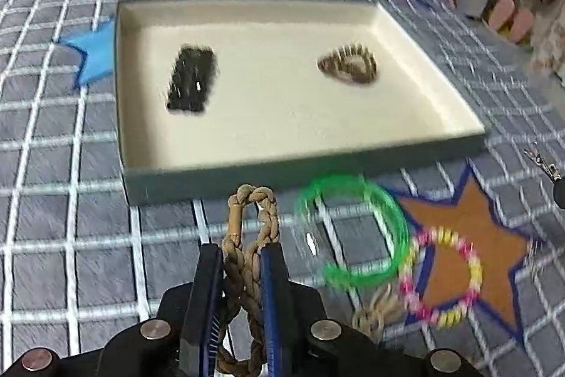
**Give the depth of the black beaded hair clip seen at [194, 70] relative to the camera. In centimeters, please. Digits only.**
30.6

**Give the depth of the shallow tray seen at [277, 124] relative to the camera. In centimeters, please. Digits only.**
28.8

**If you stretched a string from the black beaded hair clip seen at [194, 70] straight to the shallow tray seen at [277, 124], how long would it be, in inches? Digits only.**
3.2

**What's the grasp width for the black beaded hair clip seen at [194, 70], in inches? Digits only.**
1.2

